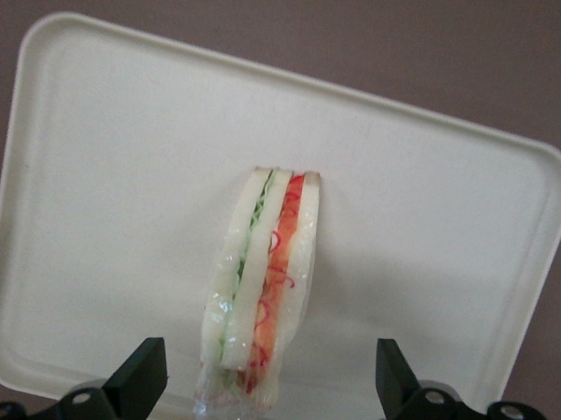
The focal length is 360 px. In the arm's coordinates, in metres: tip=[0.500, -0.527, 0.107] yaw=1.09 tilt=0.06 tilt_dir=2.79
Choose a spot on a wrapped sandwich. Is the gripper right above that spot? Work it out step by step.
Wrapped sandwich: at (266, 278)
Spot straight below the gripper: (277, 324)
Gap right in the image ≈ -0.006 m
Gap up in the image ≈ 0.023 m
Image right, in the arm's axes = (cos(yaw), sin(yaw)) = (cos(1.09), sin(1.09)) = (0.462, 0.887)
Image up, in the arm's axes = (-sin(yaw), cos(yaw)) = (-0.887, 0.462)
Move = gap right × image right + gap up × image up = -0.006 × (0.462, 0.887) + 0.023 × (-0.887, 0.462) = (-0.023, 0.005) m
New position = tip + move = (0.500, -0.527) + (-0.023, 0.005) = (0.477, -0.522) m
Length of the move = √((-0.023)² + 0.005²) = 0.024 m
Lined up (within 0.02 m)? 0.024 ≥ 0.02, so no
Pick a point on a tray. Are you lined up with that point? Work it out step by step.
Tray: at (446, 214)
Spot straight below the gripper: (277, 324)
Gap right in the image ≈ 0.115 m
Gap up in the image ≈ 0.051 m
Image right, in the arm's axes = (cos(yaw), sin(yaw)) = (cos(1.09), sin(1.09)) = (0.462, 0.887)
Image up, in the arm's axes = (-sin(yaw), cos(yaw)) = (-0.887, 0.462)
Move = gap right × image right + gap up × image up = 0.115 × (0.462, 0.887) + 0.051 × (-0.887, 0.462) = (0.008, 0.126) m
New position = tip + move = (0.500, -0.527) + (0.008, 0.126) = (0.508, -0.401) m
Length of the move = √(0.008² + 0.126²) = 0.126 m
Lined up (within 0.02 m)? 0.126 ≥ 0.02, so no
